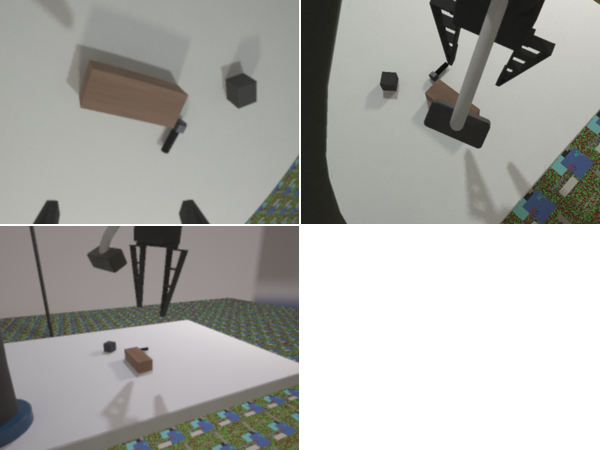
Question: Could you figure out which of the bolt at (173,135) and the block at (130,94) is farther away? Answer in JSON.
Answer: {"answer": "bolt"}

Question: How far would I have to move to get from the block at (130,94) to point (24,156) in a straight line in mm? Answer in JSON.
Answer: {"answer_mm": 128}

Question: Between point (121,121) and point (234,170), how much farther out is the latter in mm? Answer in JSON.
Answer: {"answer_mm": 90}

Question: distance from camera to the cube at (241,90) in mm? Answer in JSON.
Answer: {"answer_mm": 248}

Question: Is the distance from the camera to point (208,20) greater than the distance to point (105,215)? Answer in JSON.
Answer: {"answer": false}

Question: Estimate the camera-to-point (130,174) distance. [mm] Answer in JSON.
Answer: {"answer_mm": 289}

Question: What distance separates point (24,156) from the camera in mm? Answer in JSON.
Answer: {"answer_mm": 238}

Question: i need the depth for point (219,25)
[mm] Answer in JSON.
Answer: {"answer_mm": 236}

